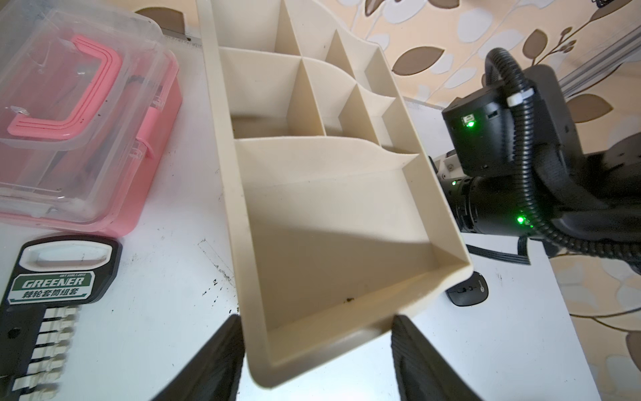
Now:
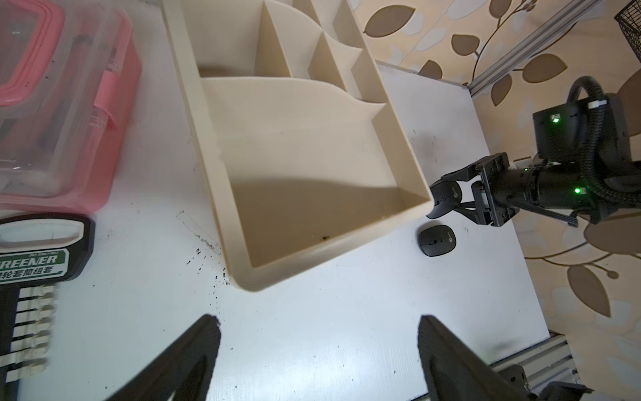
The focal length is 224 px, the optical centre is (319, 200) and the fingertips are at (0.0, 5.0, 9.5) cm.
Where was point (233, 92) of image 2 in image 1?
[265, 149]
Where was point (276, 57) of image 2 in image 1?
[309, 110]
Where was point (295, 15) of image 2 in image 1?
[331, 71]
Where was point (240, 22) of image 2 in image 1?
[277, 77]
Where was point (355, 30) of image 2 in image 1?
[389, 79]
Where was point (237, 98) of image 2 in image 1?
[268, 153]
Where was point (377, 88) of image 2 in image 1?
[410, 137]
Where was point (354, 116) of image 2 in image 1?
[384, 166]
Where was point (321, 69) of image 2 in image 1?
[353, 117]
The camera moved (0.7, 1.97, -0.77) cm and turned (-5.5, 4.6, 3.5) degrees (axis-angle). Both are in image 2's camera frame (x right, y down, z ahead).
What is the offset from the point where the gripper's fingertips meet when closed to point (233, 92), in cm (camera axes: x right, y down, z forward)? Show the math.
In image 1: (265, 149)
Lens distortion: small, but non-square pixels can throw off triangulation
Depth: about 13.2 cm
Right of the camera: about -5.0 cm
Down from the camera: about -6.0 cm
Offset = (right, down, depth) - fingertips = (-5.0, -6.0, 13.2) - (0.0, 5.0, 9.5) = (-5.0, -11.0, 3.7) cm
Between the fingers? no
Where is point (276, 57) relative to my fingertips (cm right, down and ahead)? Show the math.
In image 1: (309, 110)
Lens distortion: small, but non-square pixels can throw off triangulation
Depth: about 16.5 cm
Right of the camera: about -3.1 cm
Down from the camera: about -9.8 cm
Offset = (right, down, depth) - fingertips = (-3.1, -9.8, 16.5) - (0.0, 5.0, 9.5) = (-3.1, -14.8, 7.0) cm
Between the fingers? no
